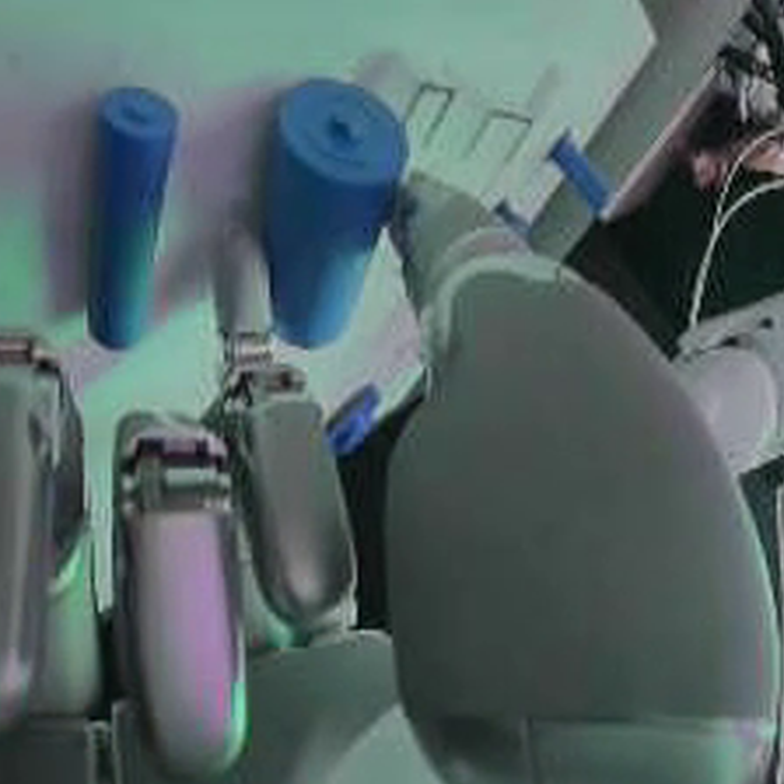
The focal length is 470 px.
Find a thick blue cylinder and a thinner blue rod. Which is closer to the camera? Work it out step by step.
Thick blue cylinder: at (334, 211), depth: about 10.5 cm
Thinner blue rod: at (131, 211), depth: about 8.2 cm
Compare the depths: 8.2 < 10.5
Closer to the camera: thinner blue rod
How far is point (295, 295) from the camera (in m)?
0.129
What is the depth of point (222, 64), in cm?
9.0
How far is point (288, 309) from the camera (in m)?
0.134
